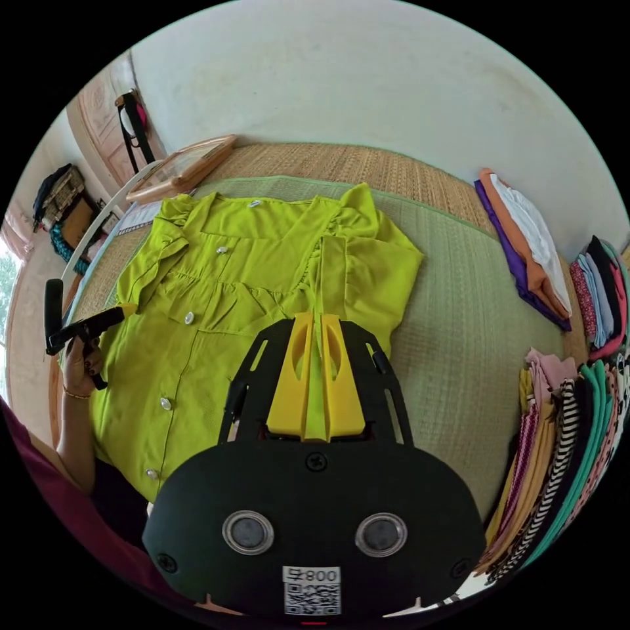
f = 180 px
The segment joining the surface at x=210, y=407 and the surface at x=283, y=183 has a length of 53 centimeters.
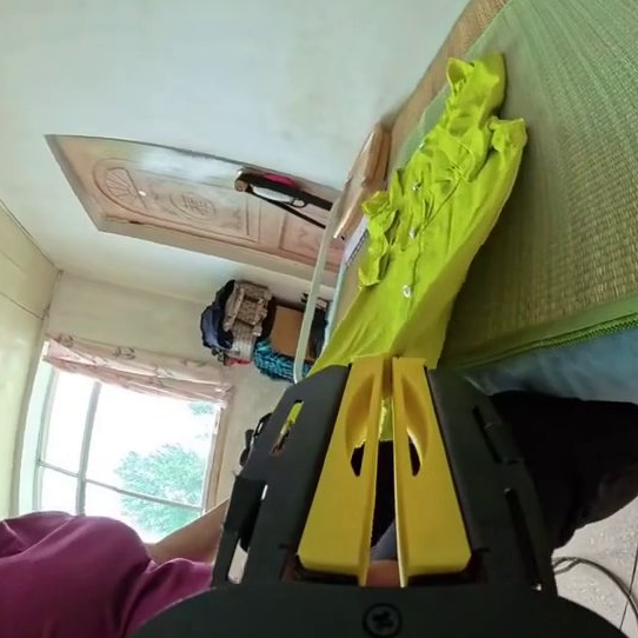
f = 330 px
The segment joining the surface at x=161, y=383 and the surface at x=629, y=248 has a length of 390 centimeters.
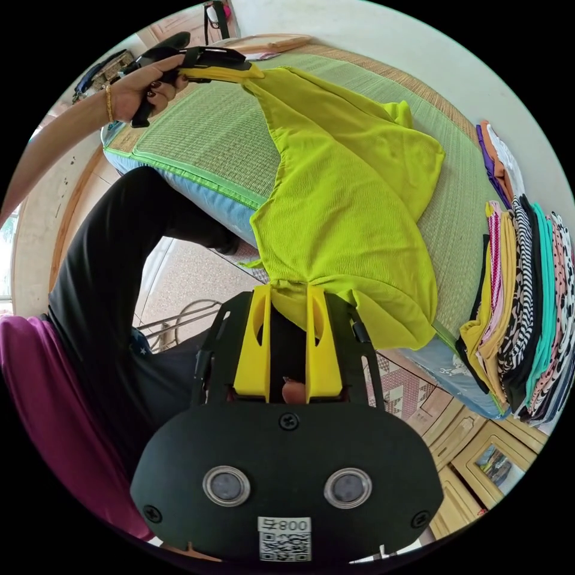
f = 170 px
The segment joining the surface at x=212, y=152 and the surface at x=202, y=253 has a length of 67 centimeters.
